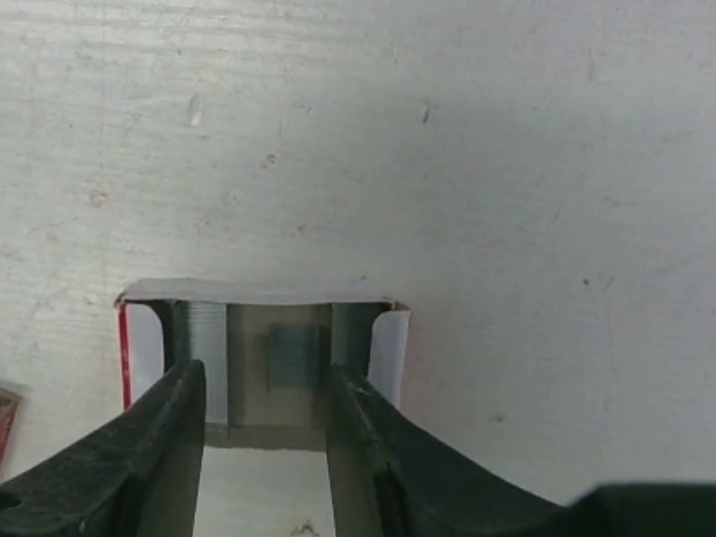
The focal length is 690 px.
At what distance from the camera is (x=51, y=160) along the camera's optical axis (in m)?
0.158

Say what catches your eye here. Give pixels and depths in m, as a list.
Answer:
- small red-and-white staple-box tray [261,346]: 0.166 m

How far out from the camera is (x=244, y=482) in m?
0.181

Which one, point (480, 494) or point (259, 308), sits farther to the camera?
point (259, 308)

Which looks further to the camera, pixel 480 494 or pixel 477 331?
pixel 477 331

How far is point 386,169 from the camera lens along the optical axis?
16.6 centimetres

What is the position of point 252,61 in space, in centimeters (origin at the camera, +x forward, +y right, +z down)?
(15.8, -2.4, -4.8)

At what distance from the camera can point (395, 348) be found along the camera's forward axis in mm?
167

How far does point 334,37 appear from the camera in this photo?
0.519 feet

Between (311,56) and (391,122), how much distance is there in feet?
0.079

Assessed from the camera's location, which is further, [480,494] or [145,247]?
[145,247]

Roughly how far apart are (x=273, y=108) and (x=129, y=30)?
3.8 cm

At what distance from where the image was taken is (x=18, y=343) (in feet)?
0.549

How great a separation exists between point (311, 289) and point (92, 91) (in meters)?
0.071

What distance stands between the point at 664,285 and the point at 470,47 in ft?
0.250

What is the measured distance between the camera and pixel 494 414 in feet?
0.599

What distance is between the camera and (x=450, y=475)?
0.086m

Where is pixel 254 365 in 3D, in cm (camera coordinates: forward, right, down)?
(16.7, -2.6, 2.4)
